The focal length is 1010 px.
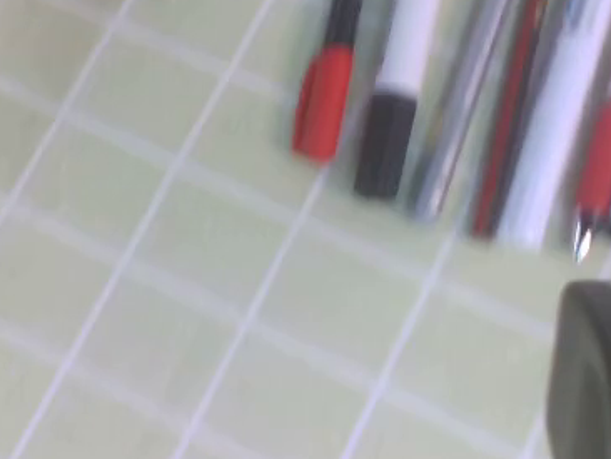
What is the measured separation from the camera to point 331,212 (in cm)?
34.3

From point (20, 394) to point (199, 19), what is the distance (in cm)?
14.7

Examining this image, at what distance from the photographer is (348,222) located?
0.342 meters

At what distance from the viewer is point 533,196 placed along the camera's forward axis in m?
0.328

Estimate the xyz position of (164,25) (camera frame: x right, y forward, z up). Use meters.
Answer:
(-0.052, 0.366, 0.075)

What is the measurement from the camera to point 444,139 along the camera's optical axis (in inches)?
13.40

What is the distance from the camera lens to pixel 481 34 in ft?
1.149

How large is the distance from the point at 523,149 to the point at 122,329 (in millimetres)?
146

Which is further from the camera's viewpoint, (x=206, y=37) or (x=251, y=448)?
(x=206, y=37)

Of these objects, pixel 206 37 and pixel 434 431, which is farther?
pixel 206 37

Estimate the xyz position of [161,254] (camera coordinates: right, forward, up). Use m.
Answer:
(-0.049, 0.344, -0.009)

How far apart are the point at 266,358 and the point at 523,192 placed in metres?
0.099

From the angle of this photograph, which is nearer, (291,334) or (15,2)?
(291,334)

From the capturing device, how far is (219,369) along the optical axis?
0.333 m

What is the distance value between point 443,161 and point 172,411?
0.121m

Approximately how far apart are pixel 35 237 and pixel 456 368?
0.149 metres

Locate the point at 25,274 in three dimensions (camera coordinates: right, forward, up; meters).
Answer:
(-0.097, 0.346, -0.016)

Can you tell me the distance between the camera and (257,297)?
33.8 centimetres

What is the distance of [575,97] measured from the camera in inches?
13.20

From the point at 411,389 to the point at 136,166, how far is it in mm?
121

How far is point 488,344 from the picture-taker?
1.079ft
